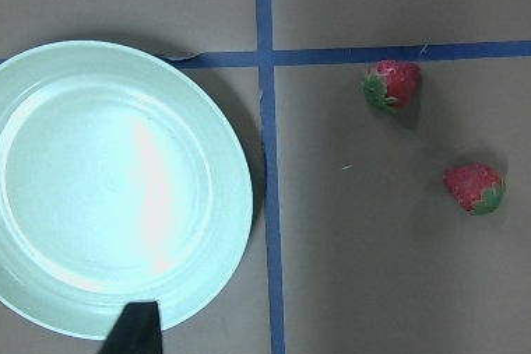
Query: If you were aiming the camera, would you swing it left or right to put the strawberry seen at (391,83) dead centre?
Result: Right
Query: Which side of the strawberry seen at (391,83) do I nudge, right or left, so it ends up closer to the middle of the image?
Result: Right
